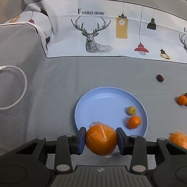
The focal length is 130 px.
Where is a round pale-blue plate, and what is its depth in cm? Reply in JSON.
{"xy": [102, 105], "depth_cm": 37.0}
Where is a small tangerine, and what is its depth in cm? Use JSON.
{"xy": [134, 121], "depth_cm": 32.3}
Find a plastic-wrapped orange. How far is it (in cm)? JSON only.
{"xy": [101, 140], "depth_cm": 12.0}
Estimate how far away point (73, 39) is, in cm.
53.7
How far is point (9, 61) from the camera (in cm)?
23.8
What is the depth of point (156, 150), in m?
0.088
